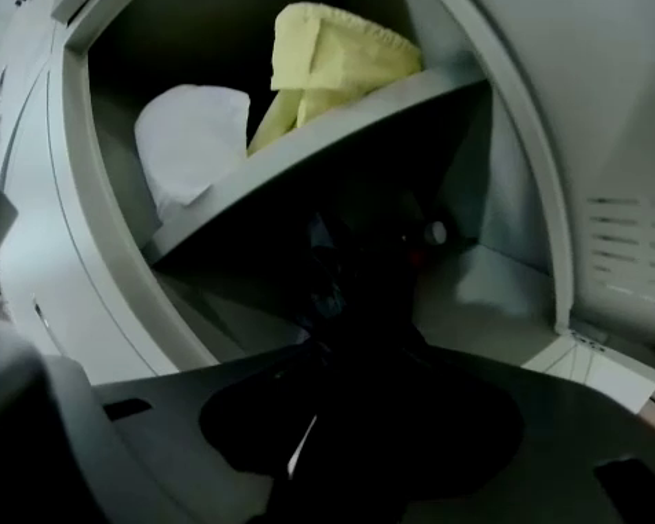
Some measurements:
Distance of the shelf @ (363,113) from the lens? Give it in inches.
4.5 inches.
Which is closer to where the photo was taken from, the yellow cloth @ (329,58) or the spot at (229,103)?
The yellow cloth @ (329,58).
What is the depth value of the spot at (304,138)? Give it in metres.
0.124 metres.
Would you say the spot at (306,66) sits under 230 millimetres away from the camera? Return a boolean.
True
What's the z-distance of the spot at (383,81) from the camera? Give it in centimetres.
10.6 centimetres.
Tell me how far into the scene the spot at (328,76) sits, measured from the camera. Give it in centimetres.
9.9 centimetres.
